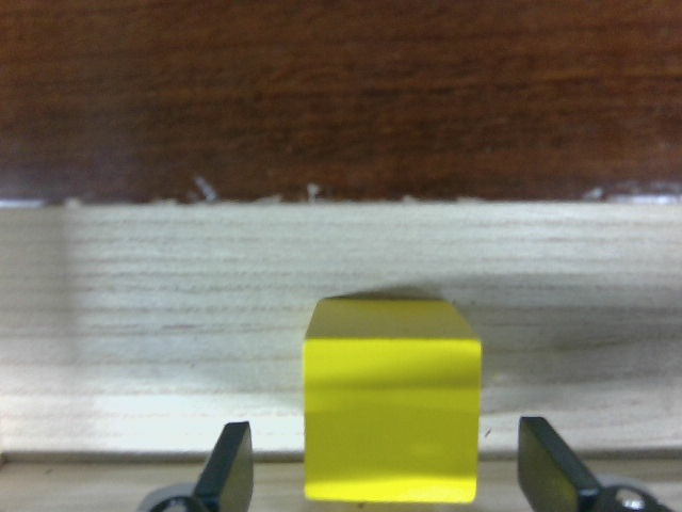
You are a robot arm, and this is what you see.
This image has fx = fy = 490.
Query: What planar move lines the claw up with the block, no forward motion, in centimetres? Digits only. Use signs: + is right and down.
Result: +0.1, -3.0
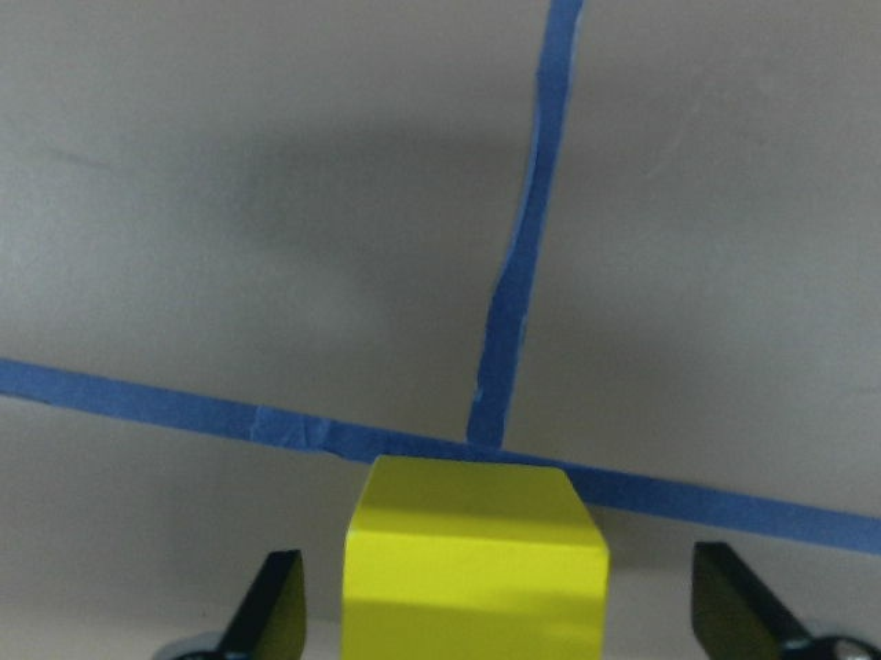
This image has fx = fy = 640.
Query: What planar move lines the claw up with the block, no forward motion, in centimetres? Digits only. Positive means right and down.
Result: -0.6, -1.7
